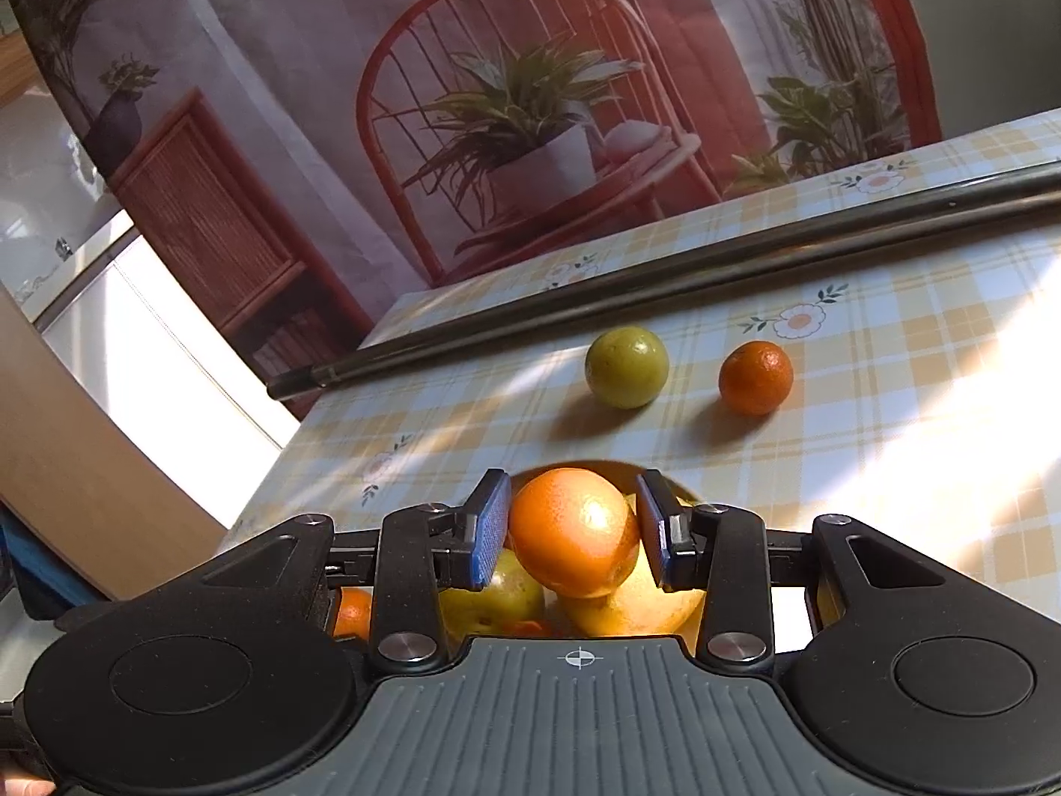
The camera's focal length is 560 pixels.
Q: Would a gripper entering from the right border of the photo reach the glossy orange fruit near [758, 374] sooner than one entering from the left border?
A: Yes
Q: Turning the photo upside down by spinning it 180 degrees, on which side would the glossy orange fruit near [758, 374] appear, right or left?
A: Left
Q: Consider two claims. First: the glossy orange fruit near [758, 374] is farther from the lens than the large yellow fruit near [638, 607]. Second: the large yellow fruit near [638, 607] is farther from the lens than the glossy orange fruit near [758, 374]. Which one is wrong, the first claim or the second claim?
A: The second claim
